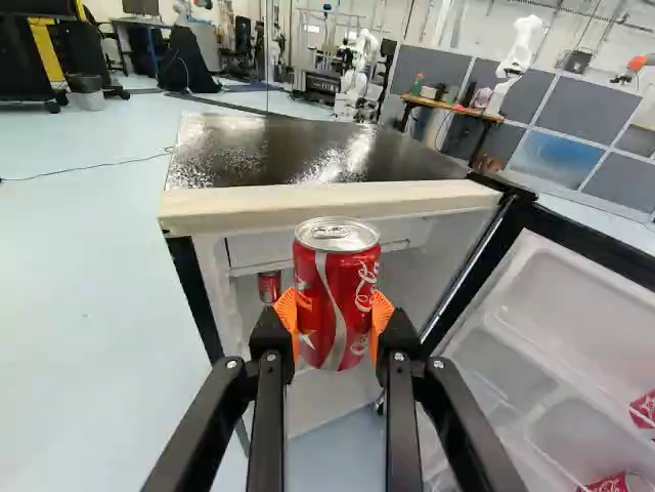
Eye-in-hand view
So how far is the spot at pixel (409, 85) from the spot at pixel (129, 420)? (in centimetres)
367.3 centimetres
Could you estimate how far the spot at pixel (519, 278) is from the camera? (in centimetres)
35.2 centimetres
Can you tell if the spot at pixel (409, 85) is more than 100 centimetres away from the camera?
yes
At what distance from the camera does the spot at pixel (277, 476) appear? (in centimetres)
7.8 centimetres
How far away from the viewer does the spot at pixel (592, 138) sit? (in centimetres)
257.1 centimetres
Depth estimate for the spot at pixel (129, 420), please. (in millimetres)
679 millimetres
